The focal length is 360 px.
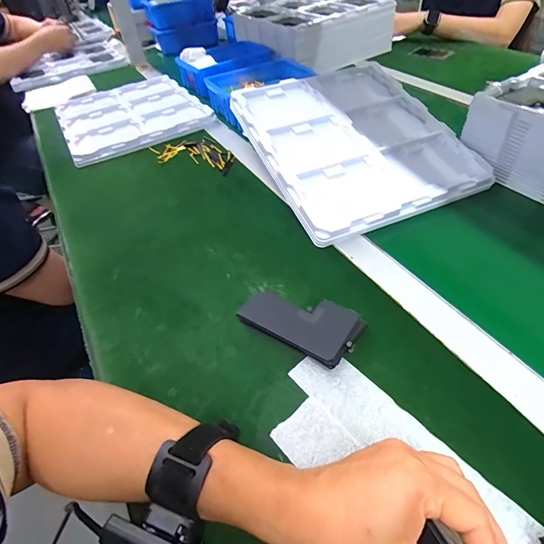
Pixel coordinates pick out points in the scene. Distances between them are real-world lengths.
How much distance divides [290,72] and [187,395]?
76.4 cm

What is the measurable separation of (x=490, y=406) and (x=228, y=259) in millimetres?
311

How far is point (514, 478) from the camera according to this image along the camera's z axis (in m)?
0.26

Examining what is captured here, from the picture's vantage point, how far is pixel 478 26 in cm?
94.9

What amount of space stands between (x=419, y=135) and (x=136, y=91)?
660 millimetres

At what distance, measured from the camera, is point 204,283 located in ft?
1.38

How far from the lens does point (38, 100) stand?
0.86 meters

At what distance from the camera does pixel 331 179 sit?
1.621ft

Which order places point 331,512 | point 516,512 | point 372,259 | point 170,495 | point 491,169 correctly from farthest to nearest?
point 491,169
point 372,259
point 516,512
point 170,495
point 331,512

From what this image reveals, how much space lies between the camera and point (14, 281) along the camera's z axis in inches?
19.54

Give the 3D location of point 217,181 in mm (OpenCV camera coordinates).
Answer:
(-88, -145, 576)

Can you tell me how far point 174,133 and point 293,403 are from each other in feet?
1.89

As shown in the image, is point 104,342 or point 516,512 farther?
point 104,342

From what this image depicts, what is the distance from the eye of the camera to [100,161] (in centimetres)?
64.4

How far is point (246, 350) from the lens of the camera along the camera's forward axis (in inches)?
14.14

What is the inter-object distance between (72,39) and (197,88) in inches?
22.43

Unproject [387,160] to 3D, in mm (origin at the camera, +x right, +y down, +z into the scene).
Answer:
(167, -161, 516)

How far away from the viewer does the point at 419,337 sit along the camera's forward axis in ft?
1.15

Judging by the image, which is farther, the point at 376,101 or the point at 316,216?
the point at 376,101

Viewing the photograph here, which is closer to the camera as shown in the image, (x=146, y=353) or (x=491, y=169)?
(x=146, y=353)

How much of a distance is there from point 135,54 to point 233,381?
1.24 metres

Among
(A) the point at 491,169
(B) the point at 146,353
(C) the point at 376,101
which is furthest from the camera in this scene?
(C) the point at 376,101

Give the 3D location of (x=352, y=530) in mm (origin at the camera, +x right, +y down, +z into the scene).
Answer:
(42, 135, 188)
